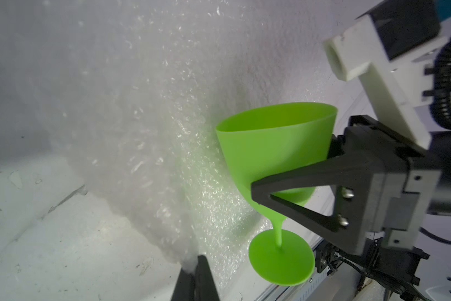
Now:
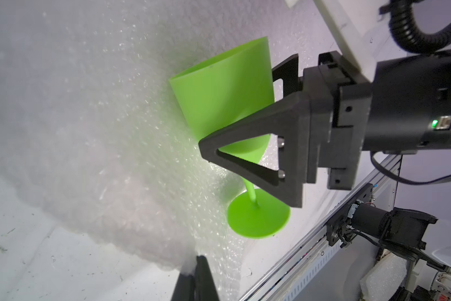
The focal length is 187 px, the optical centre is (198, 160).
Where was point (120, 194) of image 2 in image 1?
[112, 196]
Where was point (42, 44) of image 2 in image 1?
[46, 10]
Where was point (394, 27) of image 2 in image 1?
moved
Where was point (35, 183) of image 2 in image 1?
[9, 172]
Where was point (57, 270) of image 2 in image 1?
[22, 283]
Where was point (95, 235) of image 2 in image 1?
[75, 242]
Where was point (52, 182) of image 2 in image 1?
[32, 172]
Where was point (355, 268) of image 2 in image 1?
[339, 298]
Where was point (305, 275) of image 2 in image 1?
out of view
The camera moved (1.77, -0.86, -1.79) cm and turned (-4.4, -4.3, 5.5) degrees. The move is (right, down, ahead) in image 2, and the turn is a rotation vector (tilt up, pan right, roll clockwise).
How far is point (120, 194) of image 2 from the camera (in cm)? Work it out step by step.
Match in image 1: (112, 196)
Lens distortion: small
With the camera's turn undone = (112, 196) rotated by (4.4, 4.3, -5.5) degrees = (132, 188)
Shift in x = 132 - 120 = 12 px
Pixels from centre = 132 - 198 = -66 px
Depth = (focal length × move right - pixels from centre × move ahead) / shift = (187 × 1.77 - (-66) × (-1.79)) / 12 = (330.99 - 118.14) / 12 = 212.85 / 12 = 17.7 cm
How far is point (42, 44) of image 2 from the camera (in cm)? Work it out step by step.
Match in image 1: (46, 10)
Lens distortion: small, but non-square pixels can throw off triangulation
Depth by eye ≈ 13.2 cm
